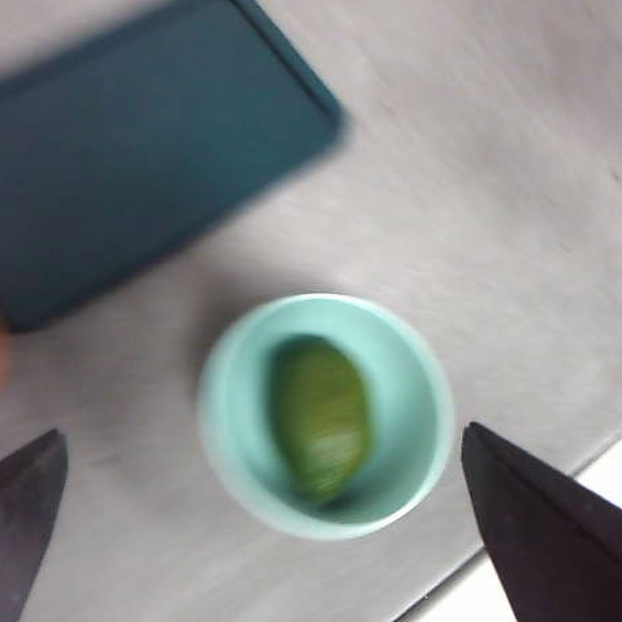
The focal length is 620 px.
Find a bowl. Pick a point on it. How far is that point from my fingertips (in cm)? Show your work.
Where the fingertips would meet: pixel (272, 443), depth ≈ 12.3 cm
Bowl: pixel (410, 395), depth ≈ 33.0 cm
Ahead = object depth - fingertip depth = 33.0 - 12.3 = 20.7 cm
Right of the fingertips ≈ 7.5 cm
Down from the fingertips ≈ 2.4 cm
Total distance = √(ahead² + right² + down²) = √(20.7² + 7.5² + 2.4²) = 22.1 cm
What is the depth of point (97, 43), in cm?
42.3
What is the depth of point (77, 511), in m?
0.328
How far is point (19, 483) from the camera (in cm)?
10.2
